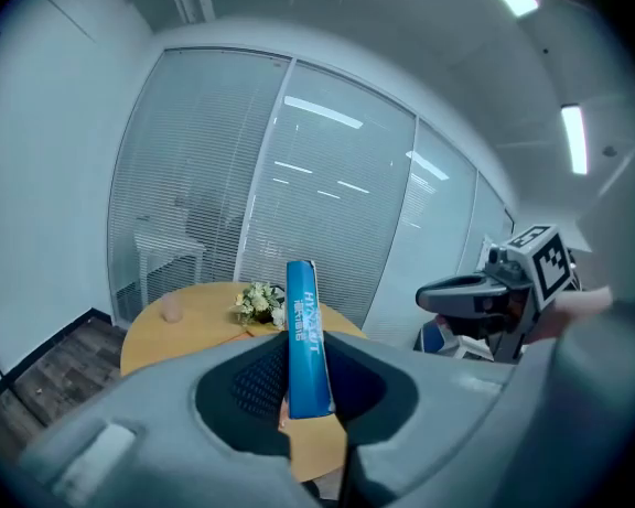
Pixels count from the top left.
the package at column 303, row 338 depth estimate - 92 millimeters.
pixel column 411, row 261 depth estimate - 1395 millimeters.
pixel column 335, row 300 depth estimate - 1288 millimeters.
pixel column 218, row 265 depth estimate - 1005 millimeters.
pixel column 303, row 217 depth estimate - 1078 millimeters.
